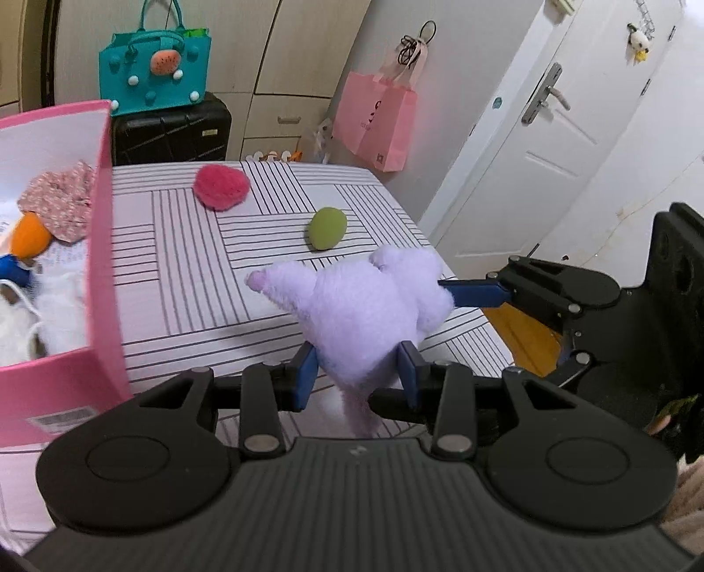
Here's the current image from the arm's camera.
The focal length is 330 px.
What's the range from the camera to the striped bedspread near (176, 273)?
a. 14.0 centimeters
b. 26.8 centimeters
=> b.
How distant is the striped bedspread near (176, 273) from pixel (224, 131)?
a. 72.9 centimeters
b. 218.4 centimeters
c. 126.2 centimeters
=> a.
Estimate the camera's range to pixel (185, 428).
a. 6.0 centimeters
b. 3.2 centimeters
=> a.
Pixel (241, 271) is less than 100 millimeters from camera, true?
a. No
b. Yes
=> a.
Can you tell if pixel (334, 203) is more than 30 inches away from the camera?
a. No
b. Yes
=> a.
